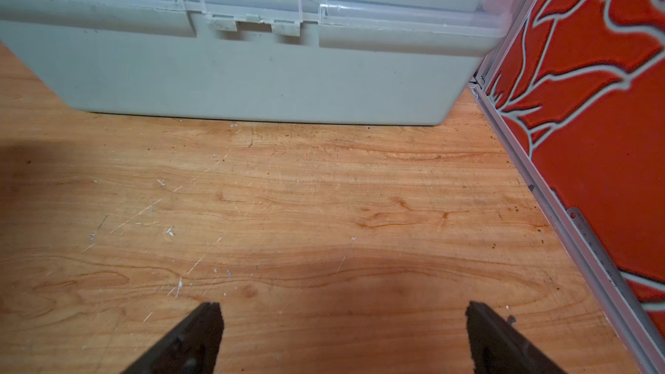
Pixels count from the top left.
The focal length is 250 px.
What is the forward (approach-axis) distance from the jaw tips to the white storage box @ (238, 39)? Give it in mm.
Roughly 161 mm ahead of the tips.
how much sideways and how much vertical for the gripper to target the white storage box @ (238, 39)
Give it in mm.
Adjust 91 mm to the left and 92 mm up.
